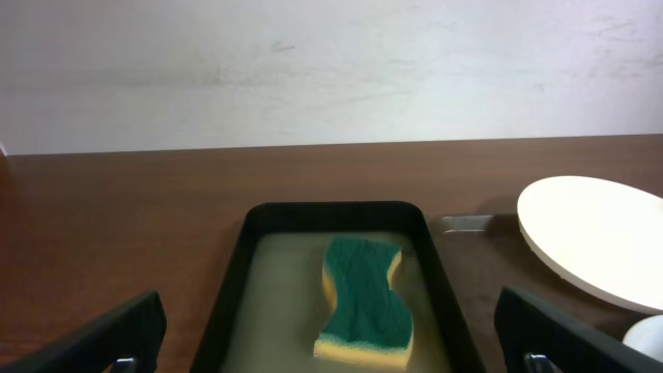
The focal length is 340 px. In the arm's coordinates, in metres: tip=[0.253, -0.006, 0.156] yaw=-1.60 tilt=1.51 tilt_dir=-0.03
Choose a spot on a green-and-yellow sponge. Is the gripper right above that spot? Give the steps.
Green-and-yellow sponge: at (365, 337)
Spot straight below the gripper: below the image
Gap right in the image ≈ 0.023 m
Gap up in the image ≈ 0.090 m
Image right, in the arm's axes = (cos(yaw), sin(yaw)) = (cos(-1.60), sin(-1.60)) = (-0.029, -1.000)
Image up, in the arm's axes = (-sin(yaw), cos(yaw)) = (1.000, -0.029)
Move = gap right · image right + gap up · image up = 0.023 · (-0.029, -1.000) + 0.090 · (1.000, -0.029) = (0.089, -0.026) m
New position = tip + move = (0.253, -0.006) + (0.089, -0.026) = (0.342, -0.032) m
Distance to move = √(0.089² + (-0.026)²) = 0.093 m
Lined up (within 0.02 m)? 0.093 ≥ 0.02, so no
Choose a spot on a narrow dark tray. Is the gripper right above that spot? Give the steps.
Narrow dark tray: at (321, 217)
Spot straight below the gripper: below the image
Gap right in the image ≈ -0.013 m
Gap up in the image ≈ 0.250 m
Image right, in the arm's axes = (cos(yaw), sin(yaw)) = (cos(-1.60), sin(-1.60)) = (-0.029, -1.000)
Image up, in the arm's axes = (-sin(yaw), cos(yaw)) = (1.000, -0.029)
Move = gap right · image right + gap up · image up = -0.013 · (-0.029, -1.000) + 0.250 · (1.000, -0.029) = (0.250, 0.006) m
New position = tip + move = (0.253, -0.006) + (0.250, 0.006) = (0.503, 0.000) m
Distance to move = √(0.250² + 0.006²) = 0.250 m
Lined up (within 0.02 m)? 0.250 ≥ 0.02, so no
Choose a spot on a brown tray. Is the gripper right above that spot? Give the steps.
Brown tray: at (491, 262)
Spot straight below the gripper: below the image
Gap right in the image ≈ 0.164 m
Gap up in the image ≈ 0.198 m
Image right, in the arm's axes = (cos(yaw), sin(yaw)) = (cos(-1.60), sin(-1.60)) = (-0.029, -1.000)
Image up, in the arm's axes = (-sin(yaw), cos(yaw)) = (1.000, -0.029)
Move = gap right · image right + gap up · image up = 0.164 · (-0.029, -1.000) + 0.198 · (1.000, -0.029) = (0.193, -0.170) m
New position = tip + move = (0.253, -0.006) + (0.193, -0.170) = (0.446, -0.176) m
Distance to move = √(0.193² + (-0.170)²) = 0.257 m
Lined up (within 0.02 m)? 0.257 ≥ 0.02, so no
